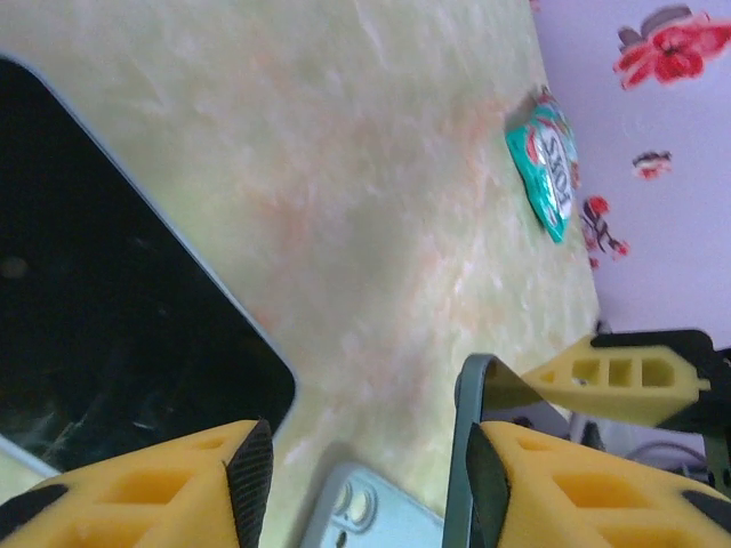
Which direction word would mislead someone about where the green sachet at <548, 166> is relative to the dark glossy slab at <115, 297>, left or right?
left

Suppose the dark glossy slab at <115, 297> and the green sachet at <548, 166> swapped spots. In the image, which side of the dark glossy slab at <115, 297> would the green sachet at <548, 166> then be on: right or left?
left

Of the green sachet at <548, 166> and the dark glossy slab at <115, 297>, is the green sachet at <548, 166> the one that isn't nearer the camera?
yes

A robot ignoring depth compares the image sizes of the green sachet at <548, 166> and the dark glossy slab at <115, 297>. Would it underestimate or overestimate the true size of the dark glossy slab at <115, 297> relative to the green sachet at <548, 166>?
overestimate

